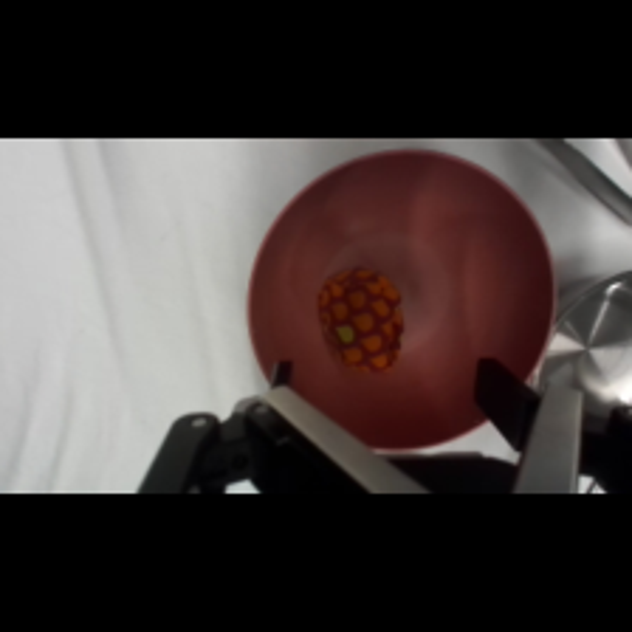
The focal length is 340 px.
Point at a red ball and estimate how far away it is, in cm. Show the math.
Location: (362, 320)
Endpoints: (361, 269), (361, 371)
Apparent span = 371 - 269 = 102 px
Real span ≈ 6.6 cm
Distance from the camera = focal length * real span / apparent span = 340 * 6.6 / 102 = 22.0 cm
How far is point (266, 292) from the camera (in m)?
0.204
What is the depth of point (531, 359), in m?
0.206
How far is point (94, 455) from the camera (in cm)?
28.3
